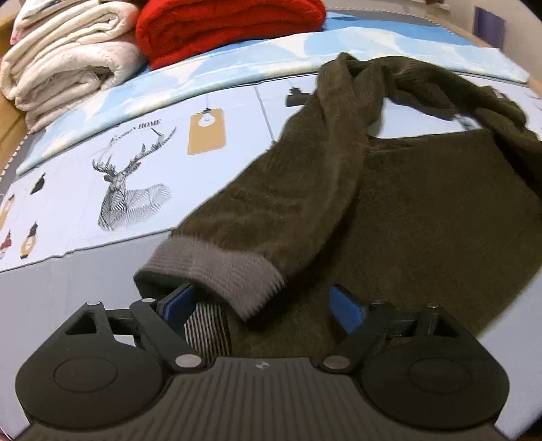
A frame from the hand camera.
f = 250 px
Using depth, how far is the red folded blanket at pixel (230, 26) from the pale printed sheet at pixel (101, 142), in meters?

0.503

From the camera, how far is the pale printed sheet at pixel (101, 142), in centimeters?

44.1

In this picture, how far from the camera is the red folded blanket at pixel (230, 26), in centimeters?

57.3

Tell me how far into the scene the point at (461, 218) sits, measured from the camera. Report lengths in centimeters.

19.6

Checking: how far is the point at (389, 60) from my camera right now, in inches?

13.3

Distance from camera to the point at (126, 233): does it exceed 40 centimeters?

no

